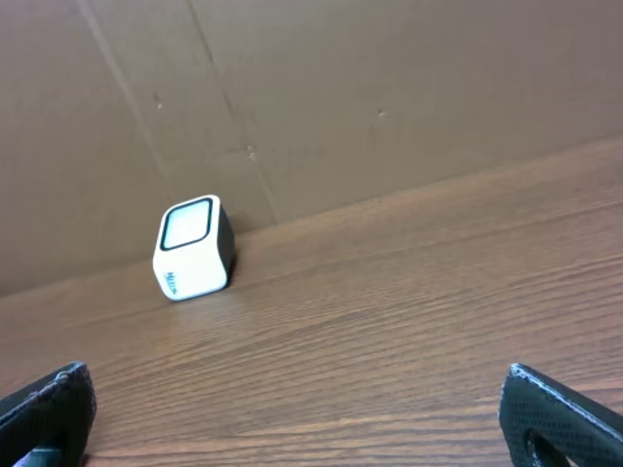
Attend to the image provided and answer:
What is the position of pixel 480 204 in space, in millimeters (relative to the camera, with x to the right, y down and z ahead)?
(202, -35, 511)

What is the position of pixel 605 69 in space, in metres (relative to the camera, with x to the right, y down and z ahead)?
(0.356, -0.199, 0.519)

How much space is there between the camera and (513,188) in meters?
0.518

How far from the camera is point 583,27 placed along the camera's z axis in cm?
50.2

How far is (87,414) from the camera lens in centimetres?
9.2

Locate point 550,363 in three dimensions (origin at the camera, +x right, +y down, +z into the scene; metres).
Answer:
(0.163, 0.089, 0.292)

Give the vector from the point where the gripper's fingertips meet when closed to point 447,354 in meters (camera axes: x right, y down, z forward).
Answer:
(0.108, 0.059, 0.233)

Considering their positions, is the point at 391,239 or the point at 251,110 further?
the point at 251,110

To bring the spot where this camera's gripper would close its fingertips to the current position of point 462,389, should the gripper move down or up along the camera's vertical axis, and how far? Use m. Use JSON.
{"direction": "down", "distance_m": 0.074}

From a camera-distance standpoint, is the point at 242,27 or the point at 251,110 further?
the point at 251,110

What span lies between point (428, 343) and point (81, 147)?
58.6 cm

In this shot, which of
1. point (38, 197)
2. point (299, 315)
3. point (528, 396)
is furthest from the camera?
point (38, 197)

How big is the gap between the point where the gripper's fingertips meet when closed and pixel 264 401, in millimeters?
272

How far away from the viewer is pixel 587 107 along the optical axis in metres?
0.541

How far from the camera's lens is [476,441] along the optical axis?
0.261 meters

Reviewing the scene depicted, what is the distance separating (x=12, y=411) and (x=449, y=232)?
458mm

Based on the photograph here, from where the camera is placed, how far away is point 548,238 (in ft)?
1.353

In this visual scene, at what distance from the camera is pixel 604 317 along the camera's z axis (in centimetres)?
31.2

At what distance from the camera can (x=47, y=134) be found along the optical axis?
635 millimetres

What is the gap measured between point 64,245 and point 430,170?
63.6 centimetres

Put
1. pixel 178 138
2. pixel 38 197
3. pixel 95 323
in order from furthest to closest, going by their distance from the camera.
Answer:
pixel 38 197, pixel 178 138, pixel 95 323

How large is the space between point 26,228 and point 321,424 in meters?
0.683

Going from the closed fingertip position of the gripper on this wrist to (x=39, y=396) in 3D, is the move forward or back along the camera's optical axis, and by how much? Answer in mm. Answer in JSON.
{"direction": "back", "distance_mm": 20}

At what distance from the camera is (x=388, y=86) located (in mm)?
554

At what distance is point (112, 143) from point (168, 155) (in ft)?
0.293

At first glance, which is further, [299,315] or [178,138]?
[178,138]

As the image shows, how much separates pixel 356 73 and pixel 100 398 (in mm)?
482
